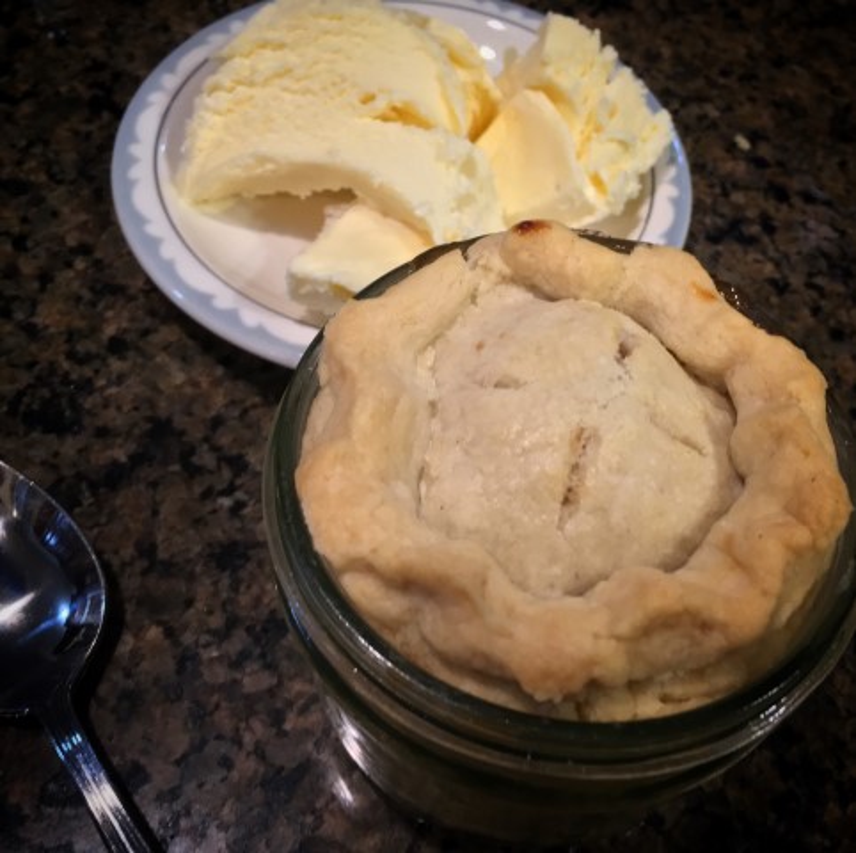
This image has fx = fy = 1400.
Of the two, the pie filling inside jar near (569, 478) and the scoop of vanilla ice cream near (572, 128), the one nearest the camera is the pie filling inside jar.
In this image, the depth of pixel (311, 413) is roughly 20.5 centimeters.
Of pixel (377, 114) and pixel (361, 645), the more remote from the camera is pixel (377, 114).
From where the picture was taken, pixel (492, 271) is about 21.5 centimeters away.
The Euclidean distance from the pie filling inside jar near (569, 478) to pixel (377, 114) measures 12.3 centimeters.
